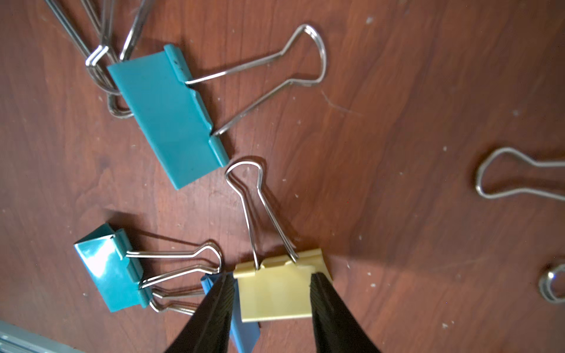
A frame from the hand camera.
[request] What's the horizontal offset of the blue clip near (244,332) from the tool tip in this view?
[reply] Left by 1.8 cm.
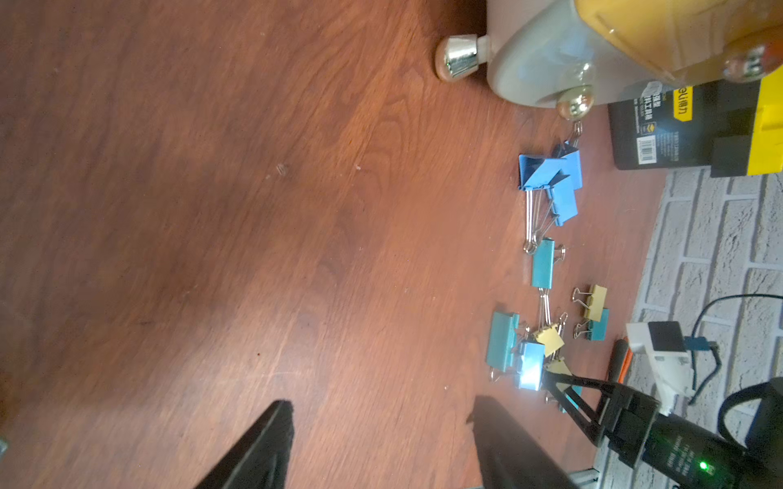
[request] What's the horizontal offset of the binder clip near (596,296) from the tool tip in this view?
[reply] Right by 31.8 cm.
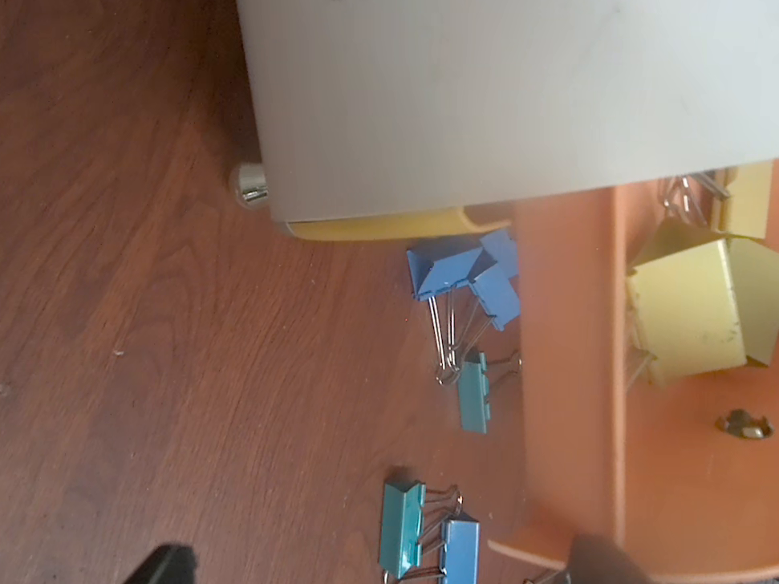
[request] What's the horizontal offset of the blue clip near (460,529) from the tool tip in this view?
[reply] Right by 5.2 cm.
